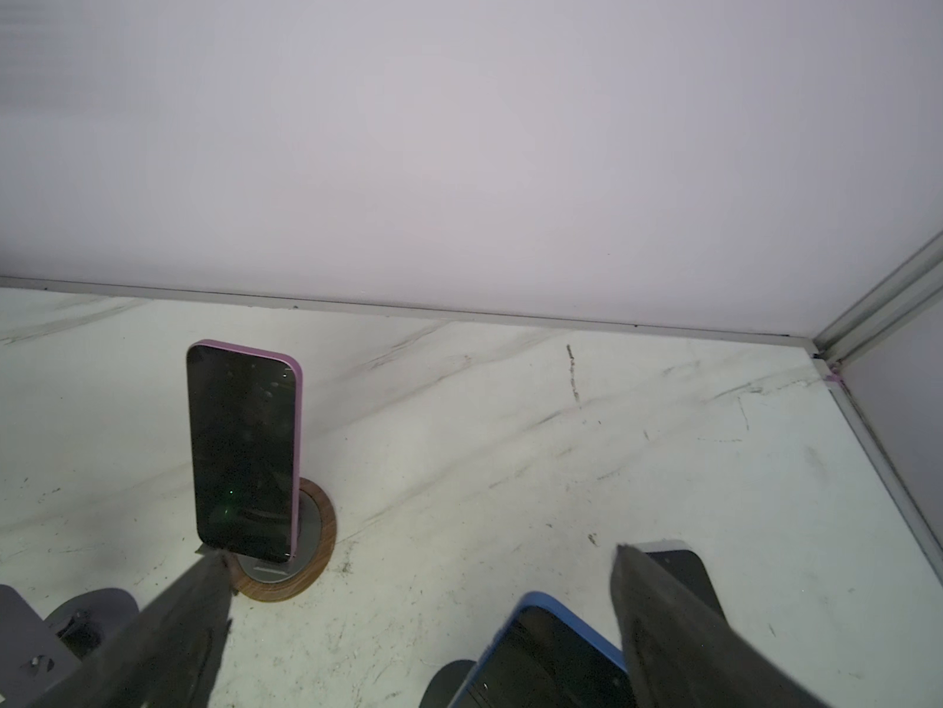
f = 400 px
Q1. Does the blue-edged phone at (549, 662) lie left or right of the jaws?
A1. Right.

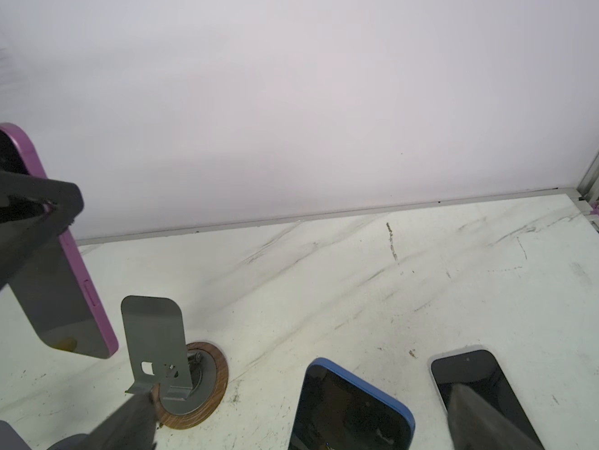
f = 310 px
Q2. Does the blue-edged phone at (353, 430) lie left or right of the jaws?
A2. Right.

